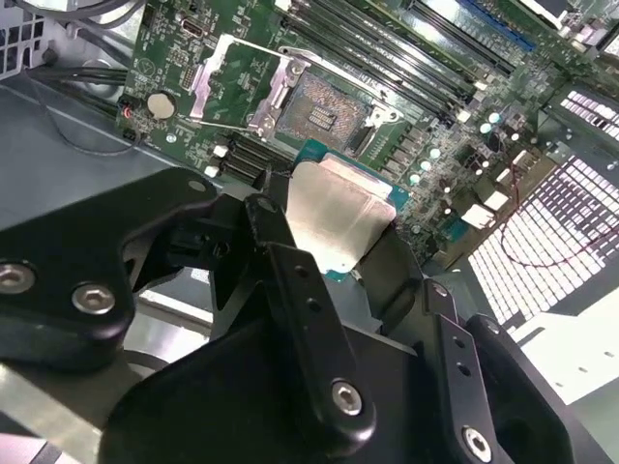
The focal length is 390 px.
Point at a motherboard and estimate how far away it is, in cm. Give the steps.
Position in the image: (424, 91)
Endpoints: (125, 130), (536, 130)
Size in the image = 536 - 125 = 411 px
Real size ≈ 32.6 cm
Depth = focal length × real size / size in the image = 390 × 32.6 / 411 = 30.9 cm
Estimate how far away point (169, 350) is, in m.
0.376
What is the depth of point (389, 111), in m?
0.294
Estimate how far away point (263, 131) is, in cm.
30.3
